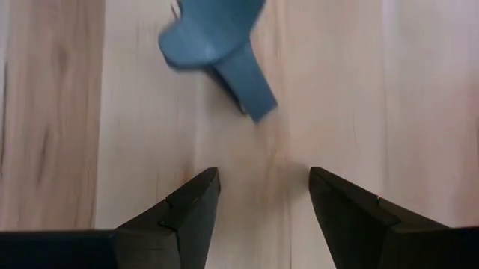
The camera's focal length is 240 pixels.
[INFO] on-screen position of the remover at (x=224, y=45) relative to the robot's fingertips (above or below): above
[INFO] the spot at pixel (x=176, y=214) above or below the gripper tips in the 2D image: below
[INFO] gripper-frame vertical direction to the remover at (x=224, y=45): up
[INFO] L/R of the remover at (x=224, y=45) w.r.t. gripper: left
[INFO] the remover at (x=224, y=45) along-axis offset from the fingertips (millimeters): 10
